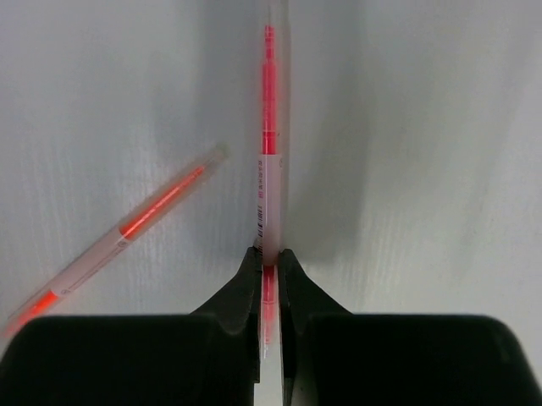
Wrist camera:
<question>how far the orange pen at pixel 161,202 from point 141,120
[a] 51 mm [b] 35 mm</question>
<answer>b</answer>
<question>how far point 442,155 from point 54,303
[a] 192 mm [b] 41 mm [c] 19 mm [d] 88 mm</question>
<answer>a</answer>
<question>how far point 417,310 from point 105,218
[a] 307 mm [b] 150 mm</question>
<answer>b</answer>
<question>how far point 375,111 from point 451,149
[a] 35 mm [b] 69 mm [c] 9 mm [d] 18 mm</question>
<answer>a</answer>
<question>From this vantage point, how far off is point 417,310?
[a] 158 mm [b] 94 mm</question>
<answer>a</answer>
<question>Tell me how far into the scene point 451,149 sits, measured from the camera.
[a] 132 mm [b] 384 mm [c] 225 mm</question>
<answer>a</answer>
